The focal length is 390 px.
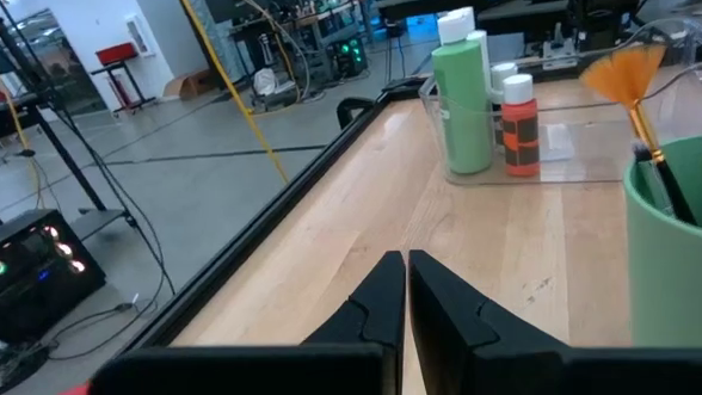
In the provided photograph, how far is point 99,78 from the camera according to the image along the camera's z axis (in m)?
5.974

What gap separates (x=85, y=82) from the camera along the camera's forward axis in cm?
594.9

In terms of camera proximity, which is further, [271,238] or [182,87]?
[182,87]

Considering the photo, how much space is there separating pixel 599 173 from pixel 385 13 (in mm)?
1186

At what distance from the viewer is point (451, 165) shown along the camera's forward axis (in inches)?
17.09

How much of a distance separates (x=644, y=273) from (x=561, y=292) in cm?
12.9

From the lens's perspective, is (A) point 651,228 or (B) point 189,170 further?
(B) point 189,170

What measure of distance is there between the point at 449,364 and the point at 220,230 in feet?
8.283

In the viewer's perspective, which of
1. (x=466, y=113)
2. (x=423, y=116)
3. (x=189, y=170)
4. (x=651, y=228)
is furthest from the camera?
(x=189, y=170)

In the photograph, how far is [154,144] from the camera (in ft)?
15.914

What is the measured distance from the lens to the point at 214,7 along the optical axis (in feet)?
15.293

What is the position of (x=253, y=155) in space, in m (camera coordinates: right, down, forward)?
(-0.873, -0.377, 3.525)

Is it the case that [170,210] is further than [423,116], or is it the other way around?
[170,210]

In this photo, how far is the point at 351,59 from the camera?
5.194 metres

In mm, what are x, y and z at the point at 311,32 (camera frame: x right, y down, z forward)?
(-520, -2164, 5079)

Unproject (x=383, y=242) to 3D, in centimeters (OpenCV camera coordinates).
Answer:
(3.3, 4.5, 38.7)

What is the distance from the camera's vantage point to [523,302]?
274mm

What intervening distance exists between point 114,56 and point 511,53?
6448 mm

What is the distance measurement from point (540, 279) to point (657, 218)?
0.168 meters

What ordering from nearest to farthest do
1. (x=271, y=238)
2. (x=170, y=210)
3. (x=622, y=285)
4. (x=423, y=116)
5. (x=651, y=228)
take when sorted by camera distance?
(x=651, y=228)
(x=622, y=285)
(x=271, y=238)
(x=423, y=116)
(x=170, y=210)

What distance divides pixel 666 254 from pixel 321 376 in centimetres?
15.3

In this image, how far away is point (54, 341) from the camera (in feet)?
6.409

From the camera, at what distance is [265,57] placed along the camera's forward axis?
5347 millimetres
